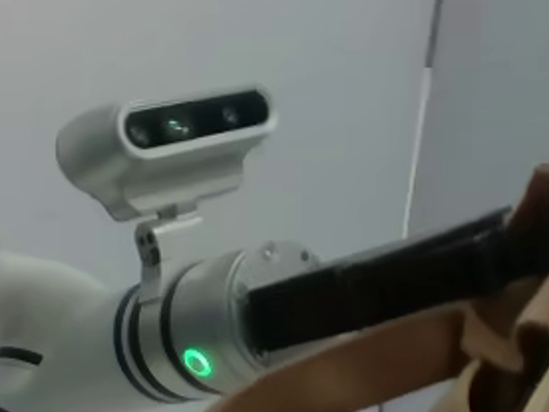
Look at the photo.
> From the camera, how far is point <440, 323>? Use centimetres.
35.5 centimetres.
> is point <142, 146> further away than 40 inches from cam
No.
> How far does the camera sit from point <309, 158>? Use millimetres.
1065 millimetres.
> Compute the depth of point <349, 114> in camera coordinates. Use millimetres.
1085 millimetres.
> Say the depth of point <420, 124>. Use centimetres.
112.1 centimetres.
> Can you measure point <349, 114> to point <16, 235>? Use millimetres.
319 millimetres.
